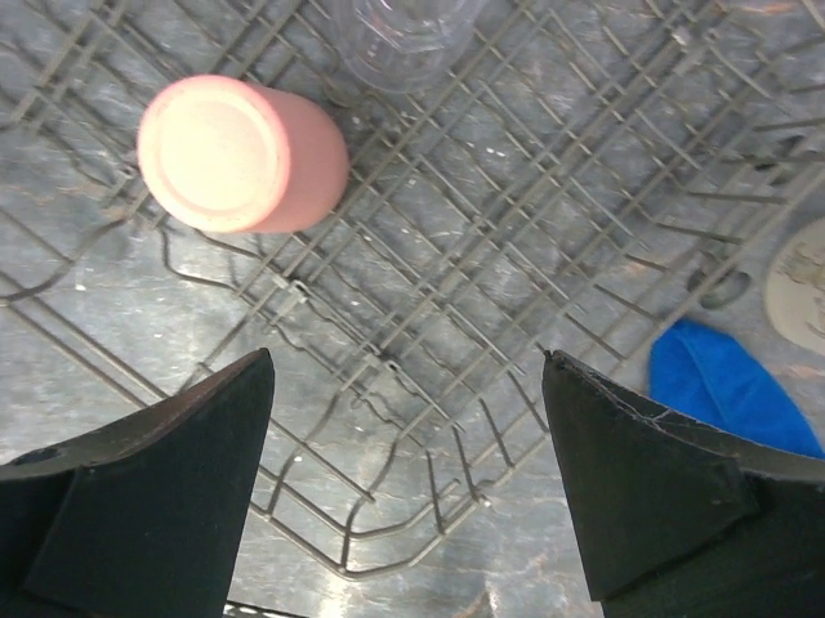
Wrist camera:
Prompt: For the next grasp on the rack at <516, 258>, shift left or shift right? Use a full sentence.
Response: The rack at <516, 258> is positioned to the gripper's right.

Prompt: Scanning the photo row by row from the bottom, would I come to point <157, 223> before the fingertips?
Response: No.

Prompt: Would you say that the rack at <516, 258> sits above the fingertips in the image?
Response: Yes.

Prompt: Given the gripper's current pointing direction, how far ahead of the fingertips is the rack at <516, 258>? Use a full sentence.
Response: Measured along the approach axis, the fingertips are short of the rack at <516, 258> by 16.9 cm.

